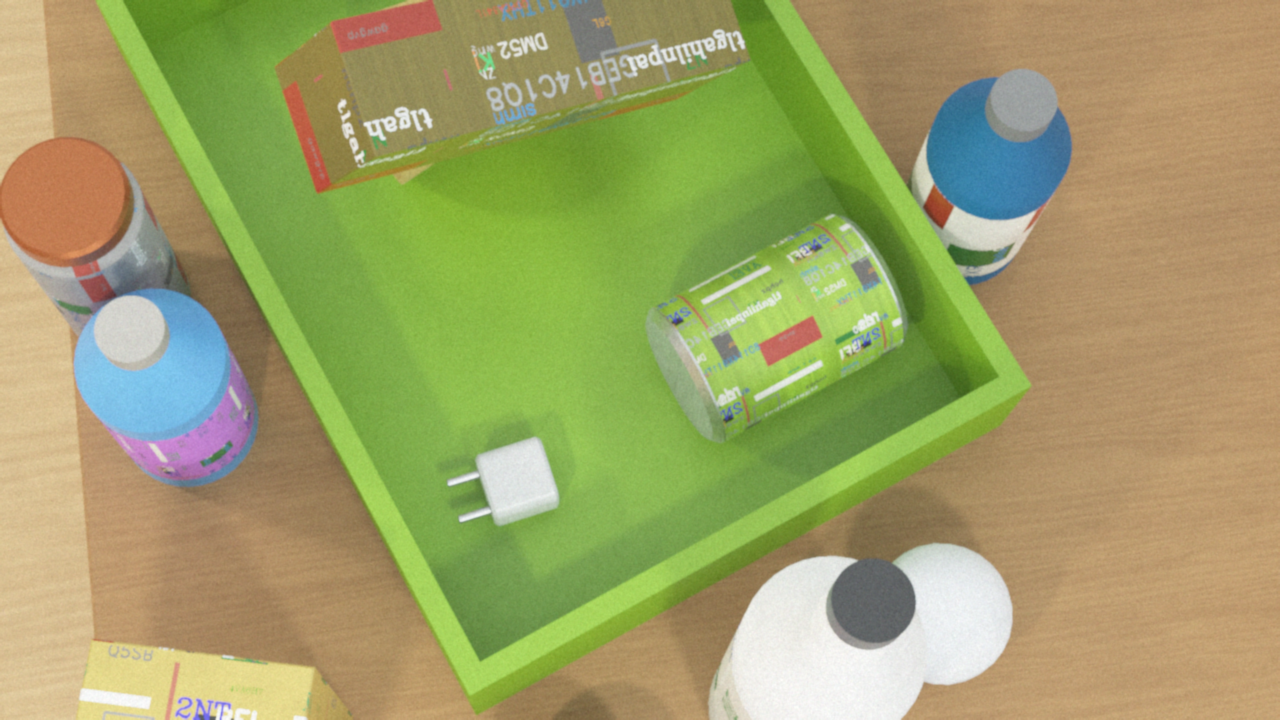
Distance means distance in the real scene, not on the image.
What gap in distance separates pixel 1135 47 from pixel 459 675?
1.635 ft

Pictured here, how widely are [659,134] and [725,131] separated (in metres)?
0.04

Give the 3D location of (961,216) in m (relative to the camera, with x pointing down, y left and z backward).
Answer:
(-0.068, -0.153, -1.009)

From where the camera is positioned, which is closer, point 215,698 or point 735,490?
point 215,698

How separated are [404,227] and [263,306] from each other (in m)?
0.11

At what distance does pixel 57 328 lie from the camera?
6.004 feet

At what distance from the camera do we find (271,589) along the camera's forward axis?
1040 millimetres

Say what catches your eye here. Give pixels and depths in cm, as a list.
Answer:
- box (490,75): 94.7 cm
- jar (84,228): 92.8 cm

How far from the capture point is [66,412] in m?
1.81

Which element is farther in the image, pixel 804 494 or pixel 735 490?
pixel 735 490

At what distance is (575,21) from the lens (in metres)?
0.97

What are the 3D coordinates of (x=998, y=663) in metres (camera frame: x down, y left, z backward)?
(0.149, -0.176, -1.043)

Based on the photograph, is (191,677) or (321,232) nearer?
(191,677)

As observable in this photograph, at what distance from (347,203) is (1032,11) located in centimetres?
38.0

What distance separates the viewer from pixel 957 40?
113.5 cm

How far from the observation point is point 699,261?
3.584 ft

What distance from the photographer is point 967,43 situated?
1135 mm

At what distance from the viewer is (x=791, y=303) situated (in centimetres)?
101.0
